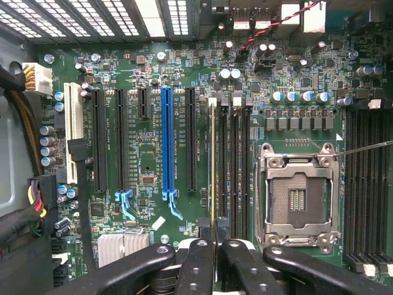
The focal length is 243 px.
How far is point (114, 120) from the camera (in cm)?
21.6
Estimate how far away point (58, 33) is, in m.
0.20
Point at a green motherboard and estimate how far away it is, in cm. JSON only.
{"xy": [144, 80], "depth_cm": 21.6}
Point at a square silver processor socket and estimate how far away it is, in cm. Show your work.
Location: (297, 196)
Endpoints: (297, 154), (298, 246)
Span in pixels = √((298 - 297)² + (246 - 154)²) = 92 px
Real span ≈ 8.4 cm
Depth = focal length × real span / span in pixels = 243 × 8.4 / 92 = 22.2 cm
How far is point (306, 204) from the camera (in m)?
0.22
